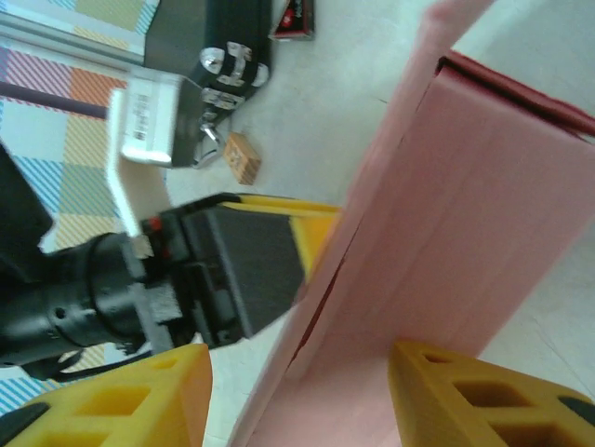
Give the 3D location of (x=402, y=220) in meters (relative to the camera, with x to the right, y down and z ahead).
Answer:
(0.023, -0.001, 0.076)

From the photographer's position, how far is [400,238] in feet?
0.254

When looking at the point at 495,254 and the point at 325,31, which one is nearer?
the point at 495,254

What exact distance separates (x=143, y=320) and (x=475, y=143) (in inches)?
5.48

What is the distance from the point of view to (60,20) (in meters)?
0.562

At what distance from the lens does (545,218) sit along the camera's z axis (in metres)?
0.077

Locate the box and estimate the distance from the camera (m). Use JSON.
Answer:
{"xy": [465, 214], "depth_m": 0.076}

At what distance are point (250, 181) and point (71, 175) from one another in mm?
432

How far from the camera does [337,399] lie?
10.1 centimetres

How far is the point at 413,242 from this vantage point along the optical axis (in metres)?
0.078

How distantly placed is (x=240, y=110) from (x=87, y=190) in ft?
1.267

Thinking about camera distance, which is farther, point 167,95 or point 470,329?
point 167,95

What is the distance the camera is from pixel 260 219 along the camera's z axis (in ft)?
0.502

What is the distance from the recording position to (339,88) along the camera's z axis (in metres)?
0.259

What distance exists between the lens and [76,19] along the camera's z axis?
56.0cm

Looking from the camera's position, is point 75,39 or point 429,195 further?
point 75,39

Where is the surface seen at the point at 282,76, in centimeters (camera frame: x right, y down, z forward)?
(-1.0, -13.4, 33.1)

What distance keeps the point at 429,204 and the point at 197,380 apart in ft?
0.209
